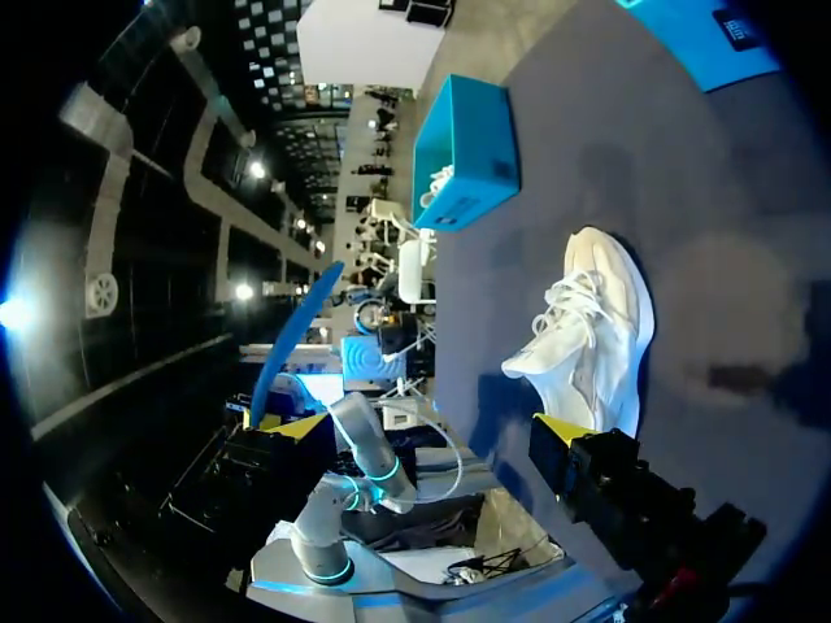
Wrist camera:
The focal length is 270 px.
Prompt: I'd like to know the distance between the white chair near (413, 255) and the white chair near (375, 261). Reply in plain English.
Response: Just about 298.9 cm.

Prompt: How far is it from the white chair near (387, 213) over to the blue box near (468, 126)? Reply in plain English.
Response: About 244.6 cm.

